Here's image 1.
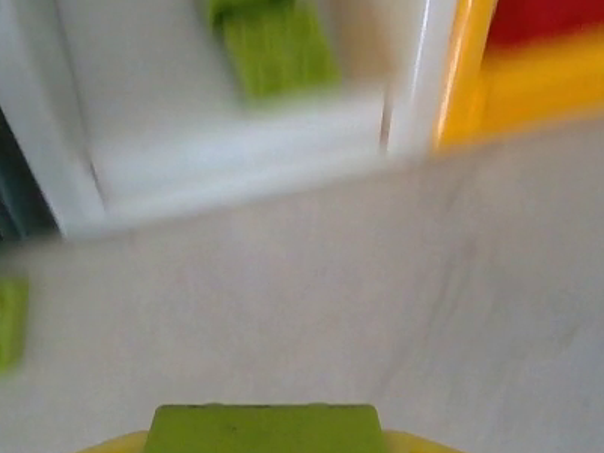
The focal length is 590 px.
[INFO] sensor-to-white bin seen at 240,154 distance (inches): 7.1
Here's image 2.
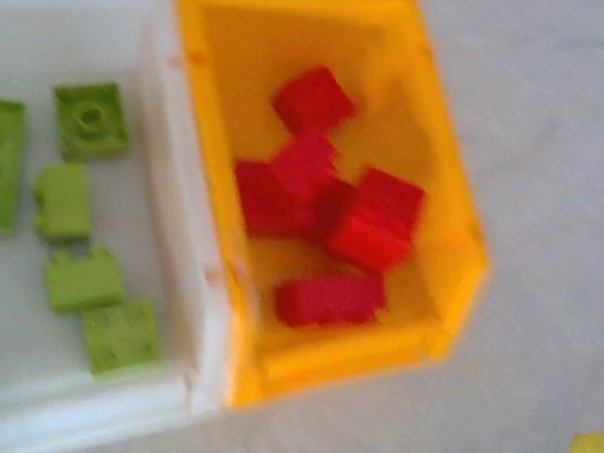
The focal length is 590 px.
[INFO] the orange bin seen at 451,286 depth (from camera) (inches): 11.1
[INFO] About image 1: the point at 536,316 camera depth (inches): 9.4
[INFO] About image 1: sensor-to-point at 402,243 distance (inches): 9.1
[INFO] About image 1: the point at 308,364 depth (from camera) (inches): 8.7
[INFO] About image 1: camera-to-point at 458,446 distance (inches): 9.1
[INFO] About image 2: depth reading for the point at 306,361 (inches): 10.5
